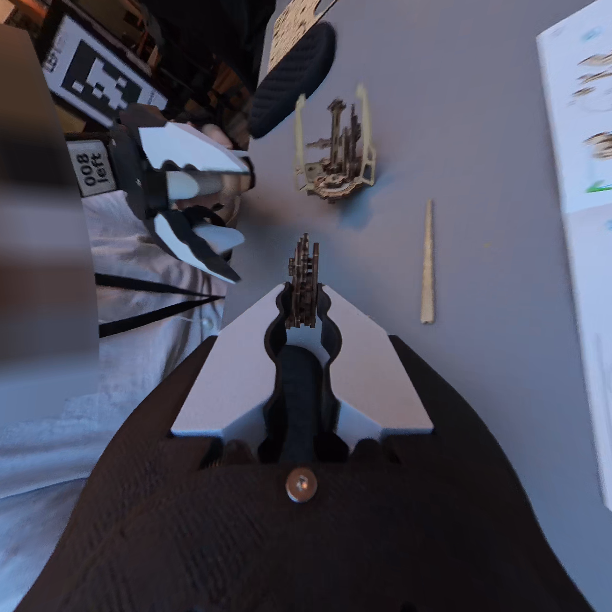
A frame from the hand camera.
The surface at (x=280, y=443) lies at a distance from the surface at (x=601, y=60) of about 346 millimetres.
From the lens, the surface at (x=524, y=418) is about 142 millimetres away.
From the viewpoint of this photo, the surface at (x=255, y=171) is 434 millimetres away.
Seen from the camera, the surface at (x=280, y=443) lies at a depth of 222 millimetres.
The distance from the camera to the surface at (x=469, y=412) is 68 millimetres.
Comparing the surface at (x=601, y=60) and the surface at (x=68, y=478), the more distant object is the surface at (x=68, y=478).
